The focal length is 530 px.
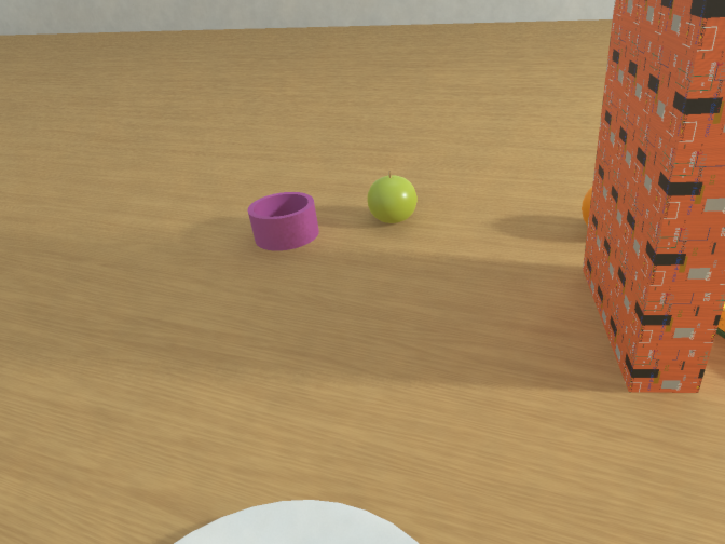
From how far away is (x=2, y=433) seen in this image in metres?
0.501

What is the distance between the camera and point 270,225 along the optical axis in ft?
2.373

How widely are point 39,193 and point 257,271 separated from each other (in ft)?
1.934

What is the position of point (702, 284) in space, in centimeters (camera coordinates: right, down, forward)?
(25.5, 0.9, 38.0)

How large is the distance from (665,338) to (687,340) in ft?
0.059

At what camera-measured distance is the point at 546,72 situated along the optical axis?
5.025 ft

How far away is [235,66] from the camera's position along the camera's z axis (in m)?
2.082

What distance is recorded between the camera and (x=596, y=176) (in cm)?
54.5

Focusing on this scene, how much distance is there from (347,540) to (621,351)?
286 mm

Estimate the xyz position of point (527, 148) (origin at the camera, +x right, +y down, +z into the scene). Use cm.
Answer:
(31.4, -23.6, 99.5)

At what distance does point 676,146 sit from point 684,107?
0.025 metres

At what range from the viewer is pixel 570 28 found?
2.216m

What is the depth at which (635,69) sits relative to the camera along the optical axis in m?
0.413

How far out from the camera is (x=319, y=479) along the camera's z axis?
41.2cm

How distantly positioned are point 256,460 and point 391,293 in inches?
9.97

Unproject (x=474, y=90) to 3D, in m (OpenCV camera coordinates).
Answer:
(0.304, -0.494, 1.428)

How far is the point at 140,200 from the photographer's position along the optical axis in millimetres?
961
